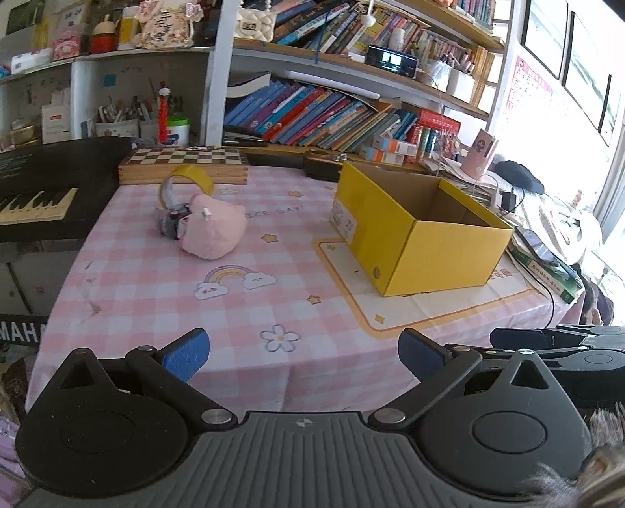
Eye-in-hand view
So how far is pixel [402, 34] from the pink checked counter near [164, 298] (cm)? 92.7 cm
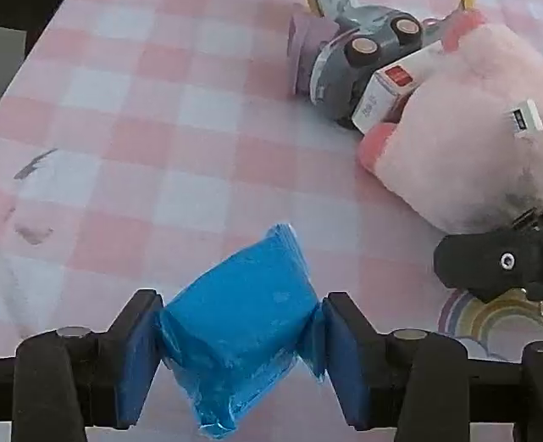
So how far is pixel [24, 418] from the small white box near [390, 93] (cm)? 20.7 cm
